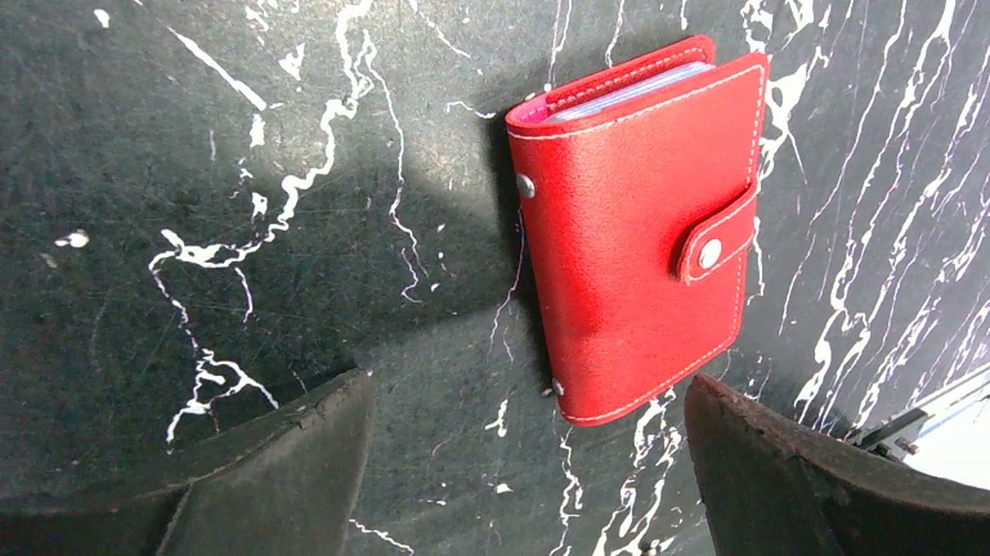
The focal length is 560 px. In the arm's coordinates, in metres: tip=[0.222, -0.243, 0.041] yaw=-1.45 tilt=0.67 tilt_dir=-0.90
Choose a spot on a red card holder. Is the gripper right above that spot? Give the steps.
Red card holder: at (639, 173)
Where the gripper would land: (479, 335)
Error right in the image ≈ 0.035 m
Error up in the image ≈ 0.050 m
Image right, in the arm's axes = (cos(yaw), sin(yaw)) = (cos(-1.45), sin(-1.45)) = (0.121, -0.993)
Image up, in the arm's axes = (-sin(yaw), cos(yaw)) = (0.993, 0.121)
Move = error right * image right + error up * image up = 0.035 * (0.121, -0.993) + 0.050 * (0.993, 0.121) = (0.054, -0.029) m
Target = tip + move = (0.222, -0.243) + (0.054, -0.029) = (0.276, -0.272) m
Length of the move = sqrt(0.054^2 + (-0.029)^2) = 0.061 m
Lined up (within 0.02 m)? 0.061 >= 0.02, so no
